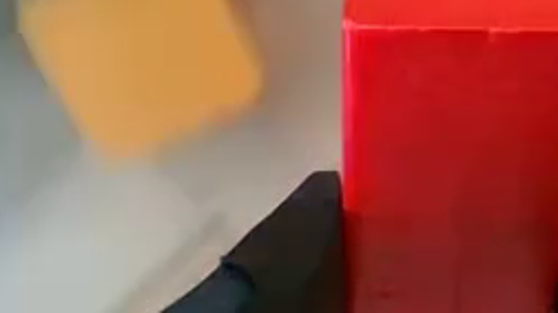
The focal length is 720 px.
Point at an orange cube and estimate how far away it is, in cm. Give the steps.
Location: (140, 31)
Edges: (49, 85), (232, 0)
Apparent size = √((232 - 49)² + (85 - 0)²) = 202 px
Physical size ≈ 3.1 cm
Distance = focal length × physical size / apparent size = 720 × 3.1 / 202 = 11.0 cm
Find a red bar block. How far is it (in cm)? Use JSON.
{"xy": [468, 158], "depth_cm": 8.4}
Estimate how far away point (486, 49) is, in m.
0.077
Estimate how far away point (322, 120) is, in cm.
15.9
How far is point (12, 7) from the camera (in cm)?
13.1
